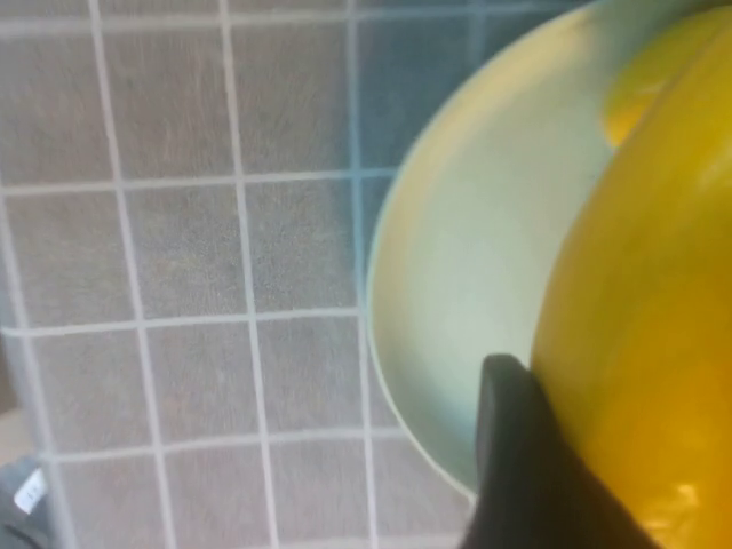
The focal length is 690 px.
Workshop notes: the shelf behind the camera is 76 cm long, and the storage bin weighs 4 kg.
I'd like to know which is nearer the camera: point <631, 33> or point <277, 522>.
When point <631, 33> and point <277, 522> are compared by distance to the camera, the closer is point <631, 33>.
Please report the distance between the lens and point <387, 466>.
Measured from the camera, point <387, 466> is 0.294 m away.
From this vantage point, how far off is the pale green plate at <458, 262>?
In this image, the depth of the pale green plate at <458, 262> is roughly 0.268 m.
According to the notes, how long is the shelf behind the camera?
76 cm
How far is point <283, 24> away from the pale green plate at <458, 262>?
The distance of point <283, 24> from the pale green plate at <458, 262> is about 0.109 m.
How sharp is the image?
The image is soft and somewhat blurry.
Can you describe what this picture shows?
A large, glossy yellow object that looks like a fruit is close to the camera beside a dark gripper finger, above a pale green plate with another yellow item on it, all on a grey surface with white grid lines.
